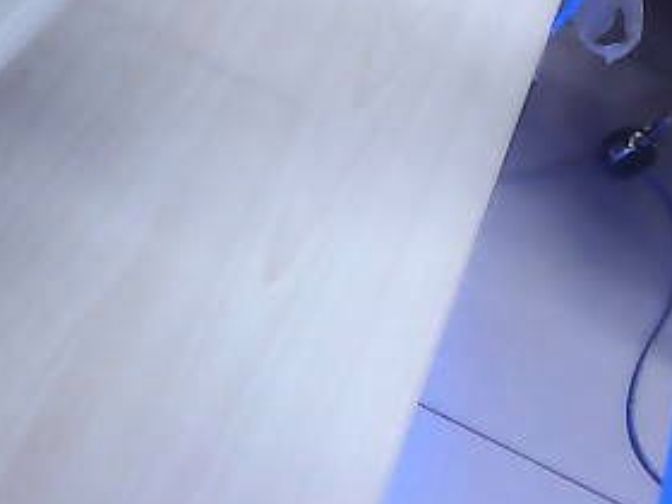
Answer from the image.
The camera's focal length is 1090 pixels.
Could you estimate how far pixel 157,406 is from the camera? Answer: 0.31 m
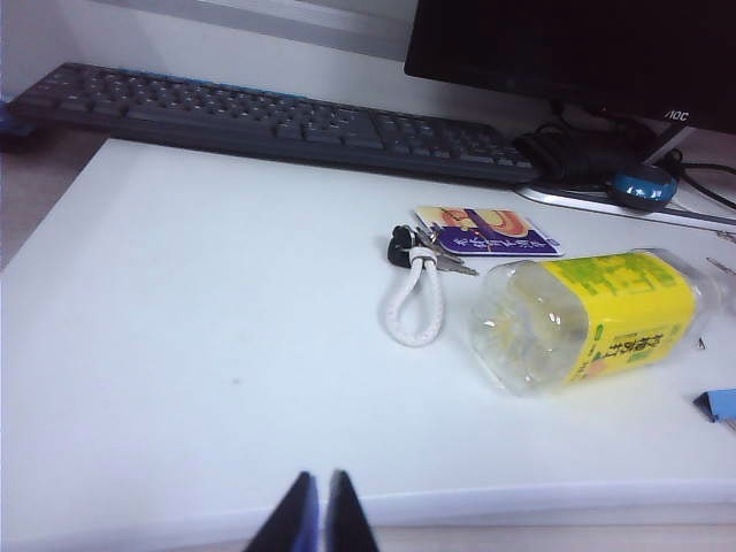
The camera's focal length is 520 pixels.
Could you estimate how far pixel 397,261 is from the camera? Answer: 0.34 m
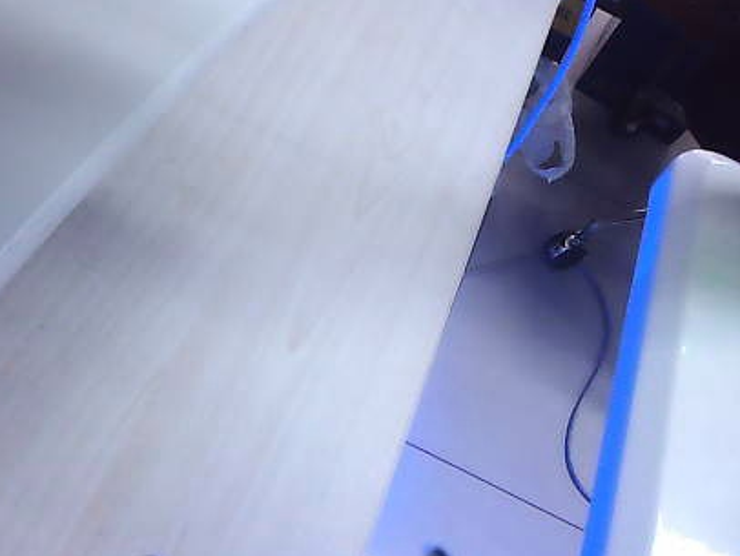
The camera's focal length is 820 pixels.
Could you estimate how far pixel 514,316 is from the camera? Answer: 1.31 m
